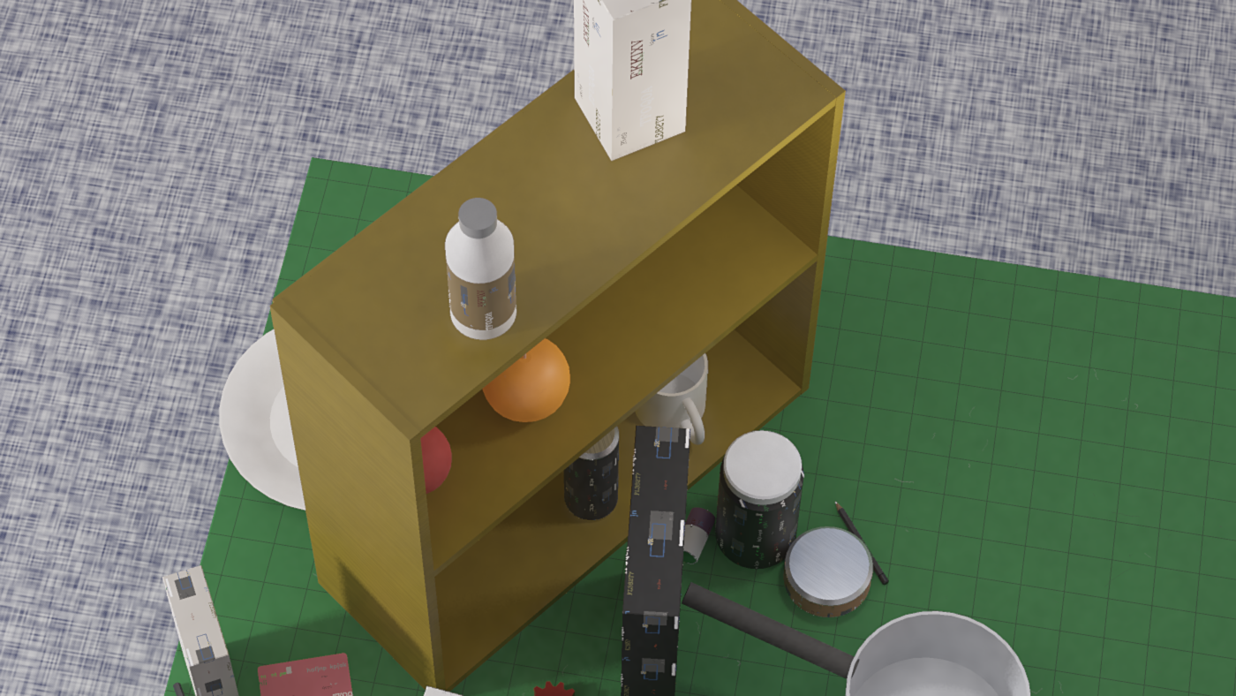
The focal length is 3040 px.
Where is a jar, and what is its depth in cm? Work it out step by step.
Position in the image: (758, 499)
Edges: (717, 496), (800, 503)
Apparent size = sqrt((800 - 717)^2 + (503 - 496)^2) = 83 px
True size ≈ 7.8 cm
Depth = focal length * true size / apparent size = 3040 * 7.8 / 83 = 285.7 cm
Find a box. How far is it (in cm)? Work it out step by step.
Position in the image: (654, 561)
Edges: (626, 560), (683, 563)
Apparent size = sqrt((683 - 626)^2 + (563 - 560)^2) = 57 px
True size ≈ 4.9 cm
Depth = focal length * true size / apparent size = 3040 * 4.9 / 57 = 261.3 cm
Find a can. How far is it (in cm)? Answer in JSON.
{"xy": [594, 480], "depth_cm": 290.5}
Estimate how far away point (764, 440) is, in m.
2.873
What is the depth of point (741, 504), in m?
2.860
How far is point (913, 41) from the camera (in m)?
4.052
